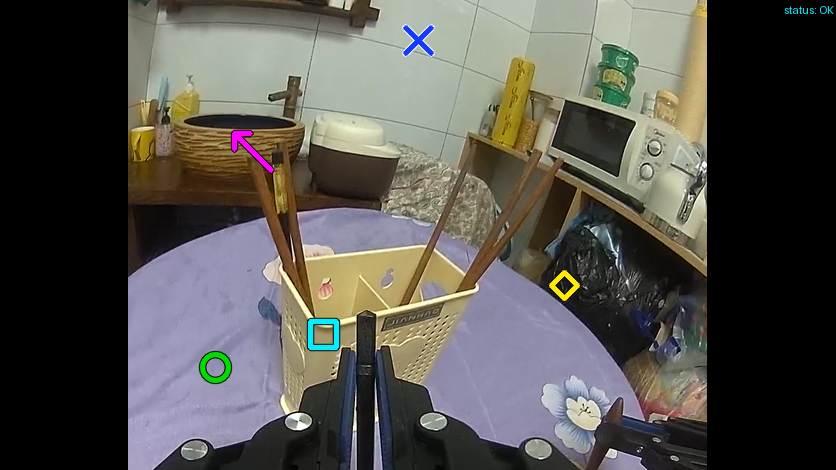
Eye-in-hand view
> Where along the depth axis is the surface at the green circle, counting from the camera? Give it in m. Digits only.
0.28
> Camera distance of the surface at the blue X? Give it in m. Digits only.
1.15
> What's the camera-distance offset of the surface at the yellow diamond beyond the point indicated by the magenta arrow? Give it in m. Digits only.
0.16
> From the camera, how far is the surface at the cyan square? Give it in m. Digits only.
0.18
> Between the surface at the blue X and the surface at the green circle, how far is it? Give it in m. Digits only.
1.27
